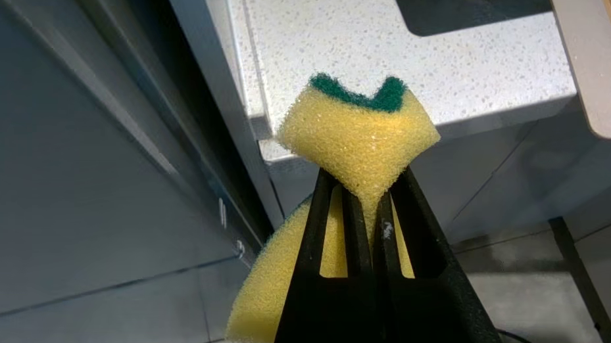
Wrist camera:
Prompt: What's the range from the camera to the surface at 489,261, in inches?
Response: 45.9 inches.

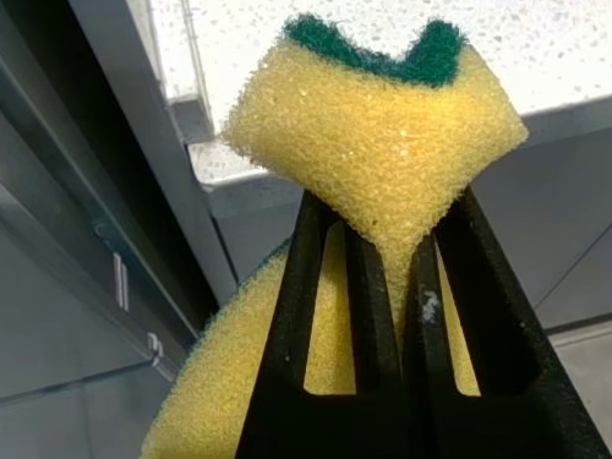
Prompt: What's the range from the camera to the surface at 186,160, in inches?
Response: 14.5 inches.

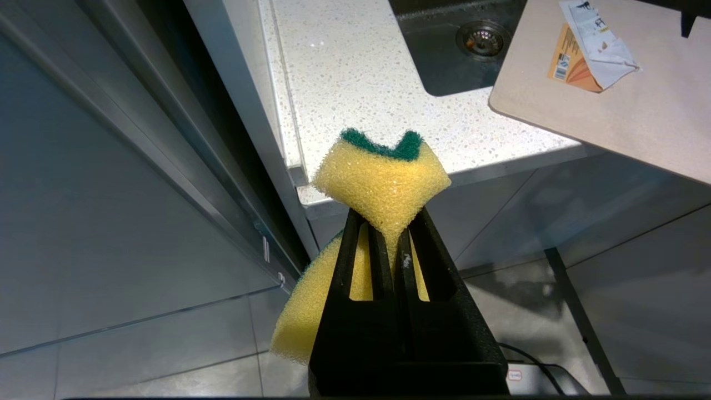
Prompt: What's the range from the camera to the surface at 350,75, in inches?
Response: 16.7 inches.

